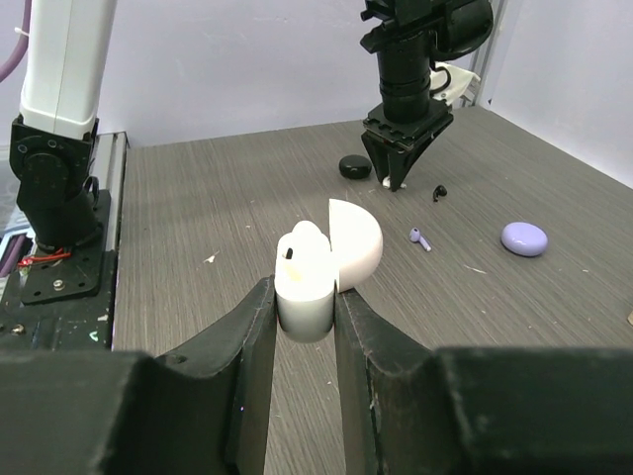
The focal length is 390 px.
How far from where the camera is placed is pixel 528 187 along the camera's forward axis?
561mm

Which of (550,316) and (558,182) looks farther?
(558,182)

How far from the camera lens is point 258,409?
0.311 ft

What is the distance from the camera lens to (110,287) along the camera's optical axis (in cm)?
39.3

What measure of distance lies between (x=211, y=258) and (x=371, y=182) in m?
0.26

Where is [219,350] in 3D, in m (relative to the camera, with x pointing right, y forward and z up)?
(-0.019, 0.081, -0.023)

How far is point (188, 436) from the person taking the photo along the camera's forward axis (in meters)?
0.05

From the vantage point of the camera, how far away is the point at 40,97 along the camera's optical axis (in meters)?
0.34

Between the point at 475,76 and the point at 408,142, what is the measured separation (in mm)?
130

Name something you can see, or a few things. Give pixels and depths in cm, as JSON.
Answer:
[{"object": "lilac case", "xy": [524, 238], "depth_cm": 43.6}, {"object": "lilac earbud", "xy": [420, 237], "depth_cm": 45.8}, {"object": "white charging case", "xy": [305, 302], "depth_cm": 12.3}]

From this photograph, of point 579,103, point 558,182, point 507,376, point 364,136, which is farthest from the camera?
point 579,103

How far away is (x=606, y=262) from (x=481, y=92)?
529 millimetres

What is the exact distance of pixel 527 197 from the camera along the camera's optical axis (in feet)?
1.77

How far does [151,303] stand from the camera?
380mm

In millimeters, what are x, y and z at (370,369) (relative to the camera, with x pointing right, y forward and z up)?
(10, 66, -22)

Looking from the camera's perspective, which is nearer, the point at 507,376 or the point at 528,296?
the point at 507,376

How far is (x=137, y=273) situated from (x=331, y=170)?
12.38 inches

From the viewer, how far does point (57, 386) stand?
0.03 meters
